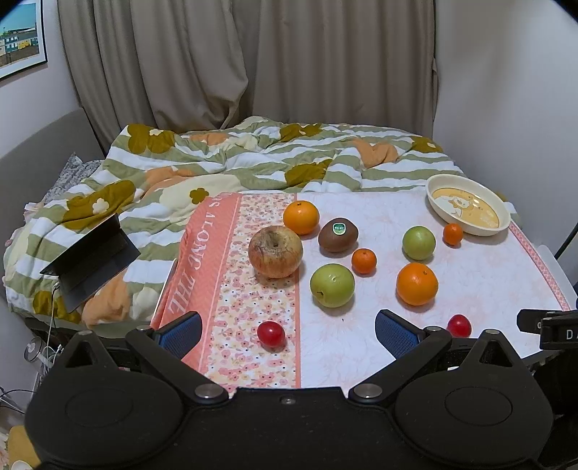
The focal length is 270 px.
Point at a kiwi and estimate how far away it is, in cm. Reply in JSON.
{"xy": [338, 235], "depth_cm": 38.1}
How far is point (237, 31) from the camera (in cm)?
104.8
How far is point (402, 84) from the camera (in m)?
1.281
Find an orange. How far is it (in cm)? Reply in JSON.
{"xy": [416, 286], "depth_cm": 30.4}
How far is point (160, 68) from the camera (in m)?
1.078
